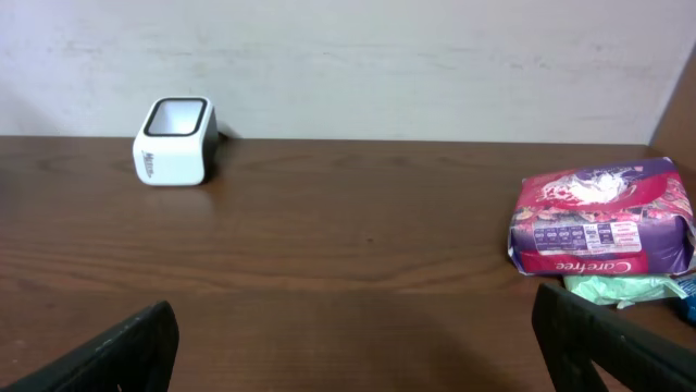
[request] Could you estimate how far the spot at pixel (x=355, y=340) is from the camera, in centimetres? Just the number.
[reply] 27.9
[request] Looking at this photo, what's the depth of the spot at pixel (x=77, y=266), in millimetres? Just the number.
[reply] 340
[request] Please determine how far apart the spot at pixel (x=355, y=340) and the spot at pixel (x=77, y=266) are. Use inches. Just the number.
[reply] 11.0
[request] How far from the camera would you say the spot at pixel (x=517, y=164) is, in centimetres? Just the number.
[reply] 54.3
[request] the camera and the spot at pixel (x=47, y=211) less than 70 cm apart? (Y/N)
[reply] Y
